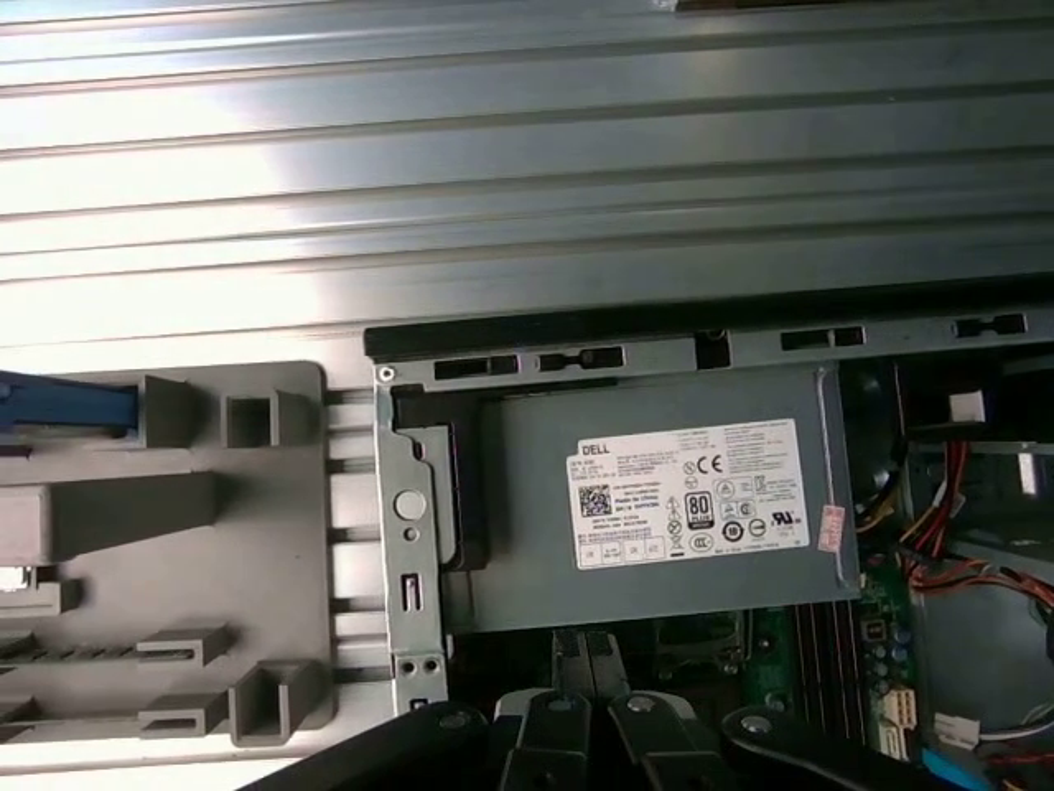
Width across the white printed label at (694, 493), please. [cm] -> Approximately 4.2 centimeters
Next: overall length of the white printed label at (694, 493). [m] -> Approximately 0.077 meters
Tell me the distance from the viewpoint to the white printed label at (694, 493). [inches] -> Approximately 8.5 inches
